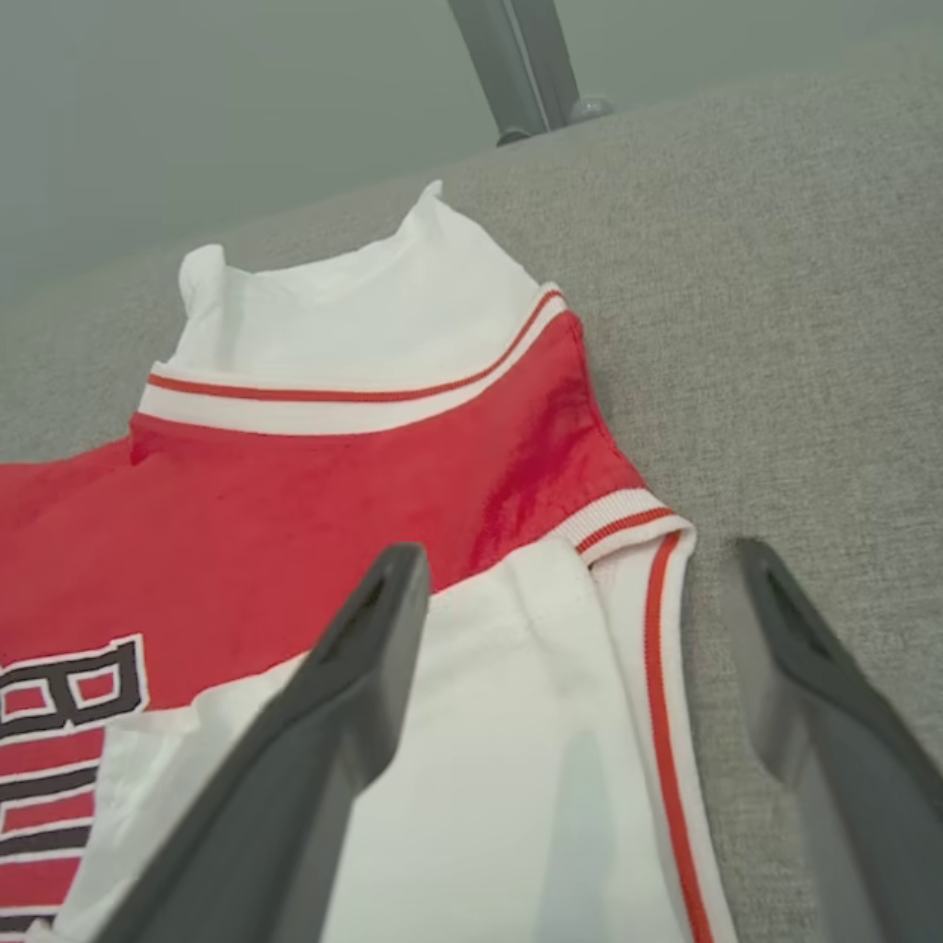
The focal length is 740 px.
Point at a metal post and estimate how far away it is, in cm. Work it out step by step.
Pixel: (509, 39)
Opposite edges: (470, 56), (560, 22)
Size in pixels = sqrt((560 - 470)^2 + (56 - 22)^2) = 96 px
Real size ≈ 7.5 cm
Depth = focal length * real size / size in pixels = 740 * 7.5 / 96 = 57.8 cm
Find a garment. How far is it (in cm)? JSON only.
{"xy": [307, 476], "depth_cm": 22.1}
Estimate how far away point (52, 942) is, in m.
0.154
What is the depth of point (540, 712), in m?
0.157
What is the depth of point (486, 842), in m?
0.147
